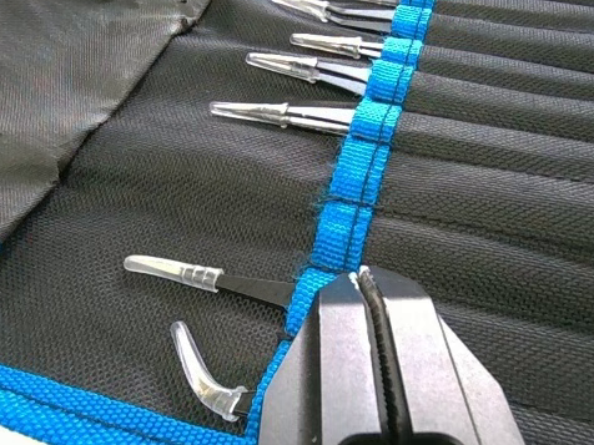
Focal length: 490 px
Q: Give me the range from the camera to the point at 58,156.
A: Approx. 14 centimetres
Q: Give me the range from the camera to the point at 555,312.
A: Approx. 11 centimetres
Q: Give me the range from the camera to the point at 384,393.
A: Approx. 6 centimetres
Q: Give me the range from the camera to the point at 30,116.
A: Approx. 15 centimetres
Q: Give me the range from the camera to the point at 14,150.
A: Approx. 14 centimetres
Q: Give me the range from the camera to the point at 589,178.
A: Approx. 13 centimetres
